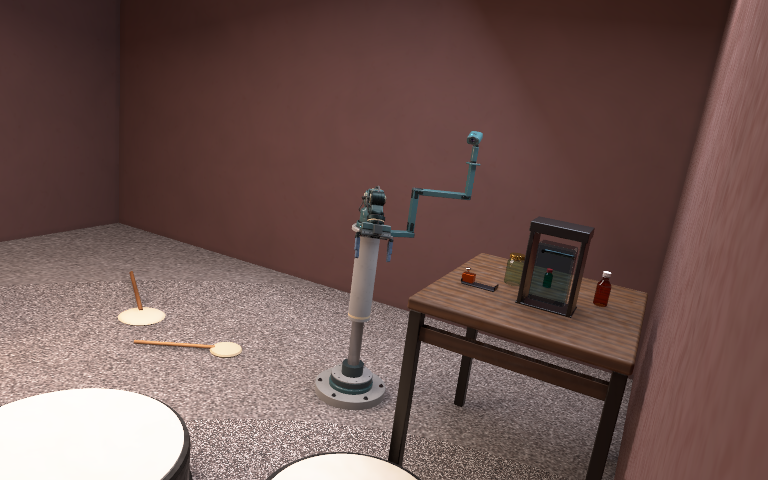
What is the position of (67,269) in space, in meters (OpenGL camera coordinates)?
(-2.374, -0.221, -4.270)

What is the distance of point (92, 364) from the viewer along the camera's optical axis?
300.8 cm

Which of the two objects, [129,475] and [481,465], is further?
[481,465]

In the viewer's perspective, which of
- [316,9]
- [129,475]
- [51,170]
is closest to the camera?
[129,475]

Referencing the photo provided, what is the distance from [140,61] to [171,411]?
3.91 m

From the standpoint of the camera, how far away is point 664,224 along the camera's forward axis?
3.42 m

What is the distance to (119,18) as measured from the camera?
5.16 m

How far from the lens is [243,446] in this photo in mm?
2505

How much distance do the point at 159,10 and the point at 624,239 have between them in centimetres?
421.7

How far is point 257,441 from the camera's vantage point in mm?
2552

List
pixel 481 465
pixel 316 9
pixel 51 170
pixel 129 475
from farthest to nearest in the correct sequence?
pixel 51 170 → pixel 316 9 → pixel 481 465 → pixel 129 475

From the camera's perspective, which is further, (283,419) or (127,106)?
(127,106)

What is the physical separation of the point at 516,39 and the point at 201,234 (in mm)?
3180

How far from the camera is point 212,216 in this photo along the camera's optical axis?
16.615ft

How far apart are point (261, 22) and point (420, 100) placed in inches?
59.37

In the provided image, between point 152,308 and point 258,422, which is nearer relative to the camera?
point 258,422

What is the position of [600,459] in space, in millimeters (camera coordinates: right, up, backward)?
(727, -737, -1912)

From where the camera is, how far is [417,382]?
10.705 ft

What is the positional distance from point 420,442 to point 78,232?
3990 millimetres

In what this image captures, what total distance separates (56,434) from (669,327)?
2063 millimetres

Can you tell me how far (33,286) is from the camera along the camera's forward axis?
12.759ft

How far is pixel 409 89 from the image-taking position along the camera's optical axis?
401.2cm

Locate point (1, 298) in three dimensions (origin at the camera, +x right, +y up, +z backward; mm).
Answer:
(-2449, -375, -3644)
